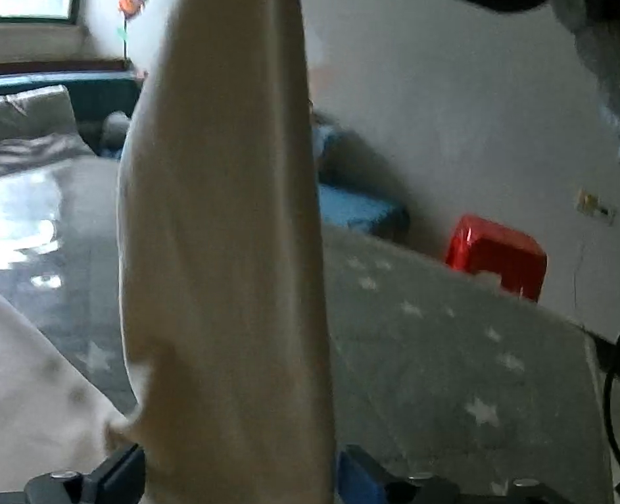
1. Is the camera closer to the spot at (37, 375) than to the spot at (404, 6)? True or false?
True.
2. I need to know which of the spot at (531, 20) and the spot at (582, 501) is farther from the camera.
The spot at (531, 20).
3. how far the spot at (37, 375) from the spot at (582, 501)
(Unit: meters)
0.30 metres.
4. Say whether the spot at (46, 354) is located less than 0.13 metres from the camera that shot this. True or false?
False.
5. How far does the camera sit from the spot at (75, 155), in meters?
1.80 metres.
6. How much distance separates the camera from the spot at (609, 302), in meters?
1.82 metres.
